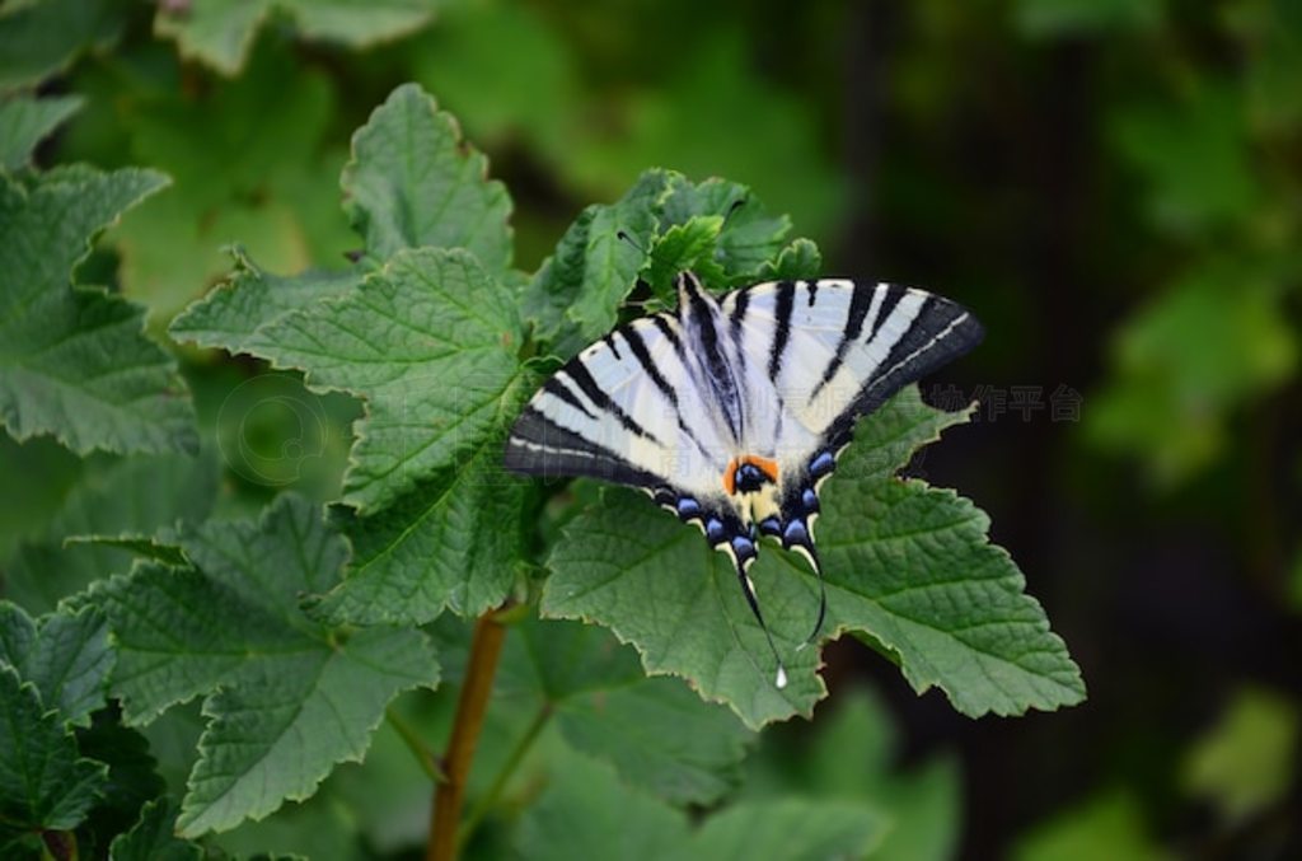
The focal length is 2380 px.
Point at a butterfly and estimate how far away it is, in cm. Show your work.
Pixel: (739, 406)
Endpoints: (507, 468), (980, 327)
Span in the image = √((980 - 507)² + (468 - 327)²) = 494 px
Actual span ≈ 6.7 cm
Distance = focal length × actual span / span in the image = 2380 × 6.7 / 494 = 32.3 cm
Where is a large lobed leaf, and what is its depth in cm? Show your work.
Pixel: (870, 584)
Endpoints: (549, 580), (1041, 611)
Span in the image = √((1041 - 549)² + (611 - 580)²) = 493 px
Actual span ≈ 6.4 cm
Distance = focal length × actual span / span in the image = 2380 × 6.4 / 493 = 30.9 cm
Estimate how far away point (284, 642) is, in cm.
33.0
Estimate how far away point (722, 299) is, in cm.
32.4
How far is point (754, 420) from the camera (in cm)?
33.2
